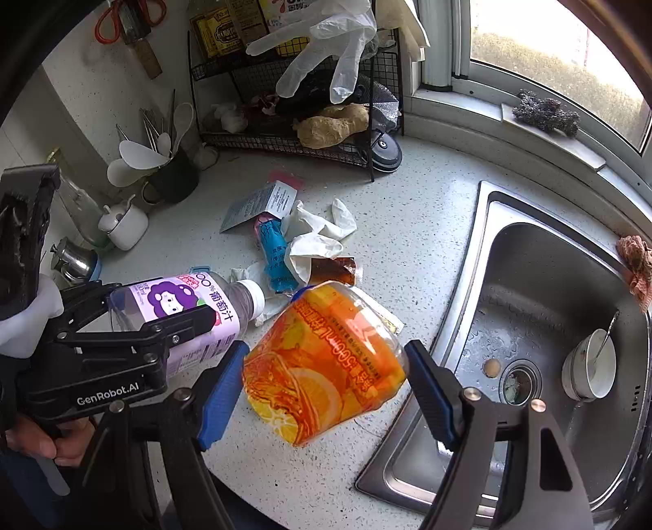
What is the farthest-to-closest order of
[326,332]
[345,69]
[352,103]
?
[352,103], [345,69], [326,332]

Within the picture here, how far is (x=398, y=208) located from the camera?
29.8cm

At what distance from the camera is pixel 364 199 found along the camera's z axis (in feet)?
1.028

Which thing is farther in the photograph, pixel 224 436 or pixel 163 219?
pixel 163 219

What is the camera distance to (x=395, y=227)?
0.284 meters

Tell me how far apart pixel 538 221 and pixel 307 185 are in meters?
0.348

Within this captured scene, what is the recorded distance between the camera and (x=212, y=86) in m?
0.373

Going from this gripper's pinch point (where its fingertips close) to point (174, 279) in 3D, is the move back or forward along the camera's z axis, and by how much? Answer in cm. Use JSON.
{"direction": "forward", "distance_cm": 3.2}

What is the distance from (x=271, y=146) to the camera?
0.366 meters

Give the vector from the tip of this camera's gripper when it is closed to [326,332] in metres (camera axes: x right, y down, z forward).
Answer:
(-0.002, -0.018, -0.044)

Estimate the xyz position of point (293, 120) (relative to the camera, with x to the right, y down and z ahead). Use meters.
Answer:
(-0.055, -0.253, 0.339)

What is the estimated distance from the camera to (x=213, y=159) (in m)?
0.428

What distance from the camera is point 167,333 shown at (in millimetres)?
119

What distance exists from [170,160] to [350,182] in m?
0.311

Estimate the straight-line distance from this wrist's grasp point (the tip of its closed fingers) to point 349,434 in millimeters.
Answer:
120

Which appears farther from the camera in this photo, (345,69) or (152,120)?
(152,120)

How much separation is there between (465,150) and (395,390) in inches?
16.00

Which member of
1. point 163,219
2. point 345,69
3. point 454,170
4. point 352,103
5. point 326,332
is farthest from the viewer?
point 163,219

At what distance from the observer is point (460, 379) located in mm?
355

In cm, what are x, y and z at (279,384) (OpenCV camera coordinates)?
(-1.7, 3.7, 8.2)

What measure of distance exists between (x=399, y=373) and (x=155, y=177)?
46.9cm

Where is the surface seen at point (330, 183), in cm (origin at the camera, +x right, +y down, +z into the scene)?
(0.4, -13.6, 33.9)

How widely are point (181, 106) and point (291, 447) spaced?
21.68 inches

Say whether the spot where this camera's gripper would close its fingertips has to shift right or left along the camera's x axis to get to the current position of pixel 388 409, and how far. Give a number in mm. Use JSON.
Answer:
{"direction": "right", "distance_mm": 53}

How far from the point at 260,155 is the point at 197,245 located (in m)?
0.211

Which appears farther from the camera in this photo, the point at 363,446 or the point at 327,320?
the point at 363,446

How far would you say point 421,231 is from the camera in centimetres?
27.5
